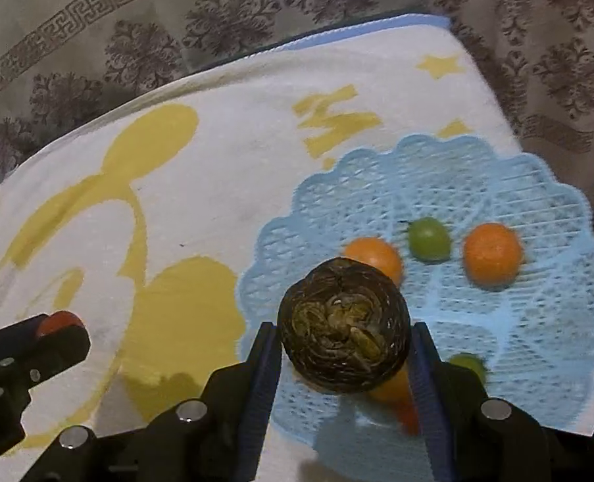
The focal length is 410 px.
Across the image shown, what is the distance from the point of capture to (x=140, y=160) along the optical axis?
0.456 metres

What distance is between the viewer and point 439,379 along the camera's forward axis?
3.49 inches

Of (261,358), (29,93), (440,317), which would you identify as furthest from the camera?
(29,93)

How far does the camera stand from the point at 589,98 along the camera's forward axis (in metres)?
0.456

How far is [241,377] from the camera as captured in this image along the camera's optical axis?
0.093 metres

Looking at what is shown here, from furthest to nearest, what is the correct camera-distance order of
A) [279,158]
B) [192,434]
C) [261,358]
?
[279,158] > [261,358] > [192,434]

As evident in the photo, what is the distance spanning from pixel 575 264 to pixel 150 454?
229 millimetres

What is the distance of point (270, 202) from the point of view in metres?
0.342

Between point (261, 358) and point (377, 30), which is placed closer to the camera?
point (261, 358)

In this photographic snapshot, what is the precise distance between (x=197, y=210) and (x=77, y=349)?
0.222 metres

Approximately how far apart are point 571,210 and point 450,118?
156 millimetres

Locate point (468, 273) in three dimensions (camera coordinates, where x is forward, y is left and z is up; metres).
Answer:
(0.231, -0.105, -0.021)

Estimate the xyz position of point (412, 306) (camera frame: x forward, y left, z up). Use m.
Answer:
(0.248, -0.073, -0.042)

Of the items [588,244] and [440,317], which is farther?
[440,317]

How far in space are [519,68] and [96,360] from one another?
58.8 centimetres

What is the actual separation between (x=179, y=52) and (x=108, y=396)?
1.586 ft

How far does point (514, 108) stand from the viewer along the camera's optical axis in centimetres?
49.3

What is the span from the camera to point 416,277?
0.845 ft

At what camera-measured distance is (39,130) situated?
62.8 centimetres

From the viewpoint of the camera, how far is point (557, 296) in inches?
7.85

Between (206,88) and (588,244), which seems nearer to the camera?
(588,244)

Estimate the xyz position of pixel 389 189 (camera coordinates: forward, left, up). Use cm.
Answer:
(27.4, -6.4, 3.6)

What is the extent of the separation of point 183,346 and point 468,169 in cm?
24.7
